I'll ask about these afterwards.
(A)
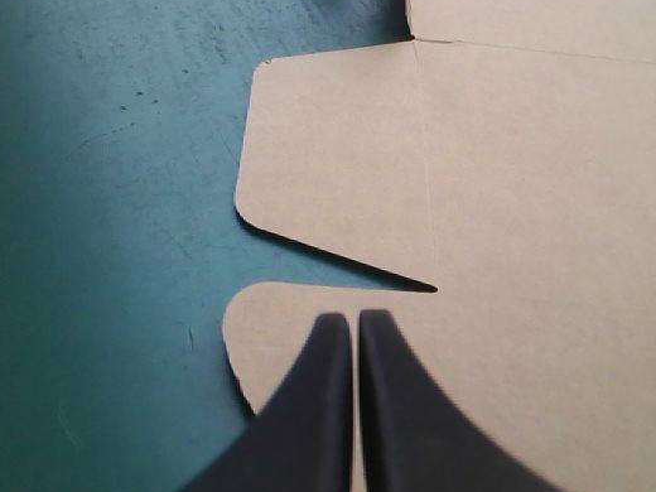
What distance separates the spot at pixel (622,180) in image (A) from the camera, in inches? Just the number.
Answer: 13.6
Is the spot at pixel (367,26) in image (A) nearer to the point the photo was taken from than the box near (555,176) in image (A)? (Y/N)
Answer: N
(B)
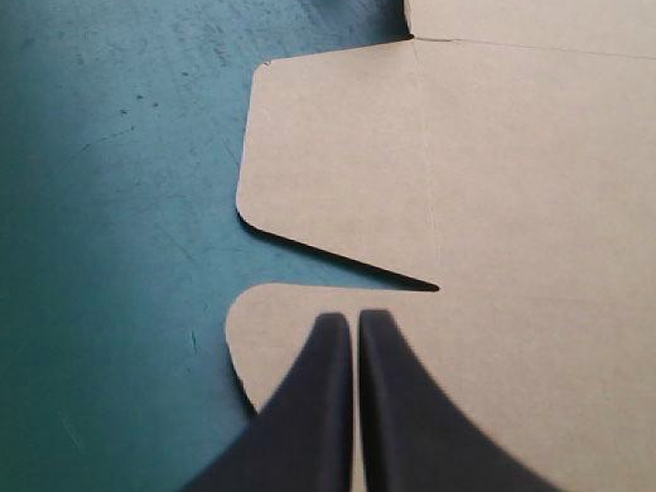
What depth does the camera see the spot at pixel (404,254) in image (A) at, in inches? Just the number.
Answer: 11.9
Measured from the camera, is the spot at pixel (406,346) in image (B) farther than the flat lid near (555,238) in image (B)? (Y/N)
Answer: N
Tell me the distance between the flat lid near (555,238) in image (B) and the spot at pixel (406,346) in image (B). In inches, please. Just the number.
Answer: 9.4
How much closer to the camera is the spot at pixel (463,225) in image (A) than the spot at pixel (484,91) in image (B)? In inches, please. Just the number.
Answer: 2.2
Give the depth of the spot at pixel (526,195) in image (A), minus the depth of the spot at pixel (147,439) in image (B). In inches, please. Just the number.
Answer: 3.2
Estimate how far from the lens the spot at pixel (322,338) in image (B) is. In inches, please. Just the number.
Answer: 4.2
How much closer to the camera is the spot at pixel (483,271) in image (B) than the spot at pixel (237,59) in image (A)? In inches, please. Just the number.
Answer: 2.6
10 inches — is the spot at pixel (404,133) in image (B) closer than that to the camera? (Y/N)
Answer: N
